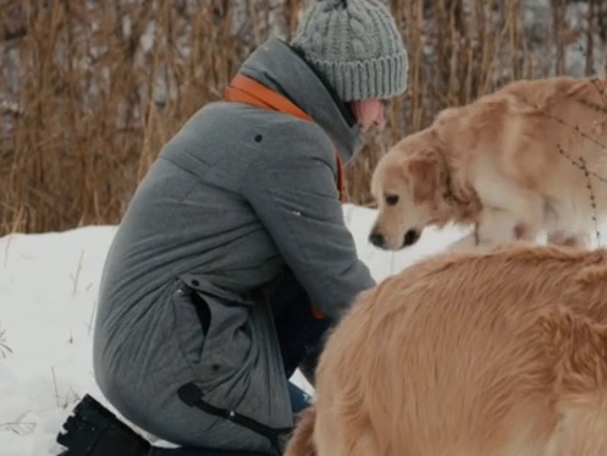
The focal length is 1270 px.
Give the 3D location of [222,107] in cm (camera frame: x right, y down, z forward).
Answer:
(-20, -31, 332)

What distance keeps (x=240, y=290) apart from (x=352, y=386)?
89 cm

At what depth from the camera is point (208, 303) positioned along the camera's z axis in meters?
3.17

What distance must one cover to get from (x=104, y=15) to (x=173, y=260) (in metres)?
3.40

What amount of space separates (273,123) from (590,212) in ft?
7.91

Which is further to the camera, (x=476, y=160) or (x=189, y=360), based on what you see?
(x=476, y=160)

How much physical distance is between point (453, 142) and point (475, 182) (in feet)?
0.62

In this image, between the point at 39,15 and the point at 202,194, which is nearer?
the point at 202,194

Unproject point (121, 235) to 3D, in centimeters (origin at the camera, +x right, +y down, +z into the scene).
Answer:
(-46, 2, 333)

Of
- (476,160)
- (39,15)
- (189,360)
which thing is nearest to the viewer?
(189,360)

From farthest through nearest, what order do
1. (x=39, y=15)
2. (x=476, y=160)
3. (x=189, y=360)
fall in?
(x=39, y=15) → (x=476, y=160) → (x=189, y=360)

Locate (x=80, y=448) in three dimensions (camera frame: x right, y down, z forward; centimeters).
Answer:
(-53, 53, 314)

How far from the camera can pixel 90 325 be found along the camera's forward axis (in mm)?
4460

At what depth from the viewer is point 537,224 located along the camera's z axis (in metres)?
5.33

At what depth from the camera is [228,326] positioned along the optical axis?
3193 mm

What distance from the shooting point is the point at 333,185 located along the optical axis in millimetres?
3245

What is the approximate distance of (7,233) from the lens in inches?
245

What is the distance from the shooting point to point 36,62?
6.28 m

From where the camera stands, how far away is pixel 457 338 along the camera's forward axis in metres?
2.29

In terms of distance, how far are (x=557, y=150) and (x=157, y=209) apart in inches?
91.9

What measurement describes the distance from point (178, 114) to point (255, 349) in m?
3.15

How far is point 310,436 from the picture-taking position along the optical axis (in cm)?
276
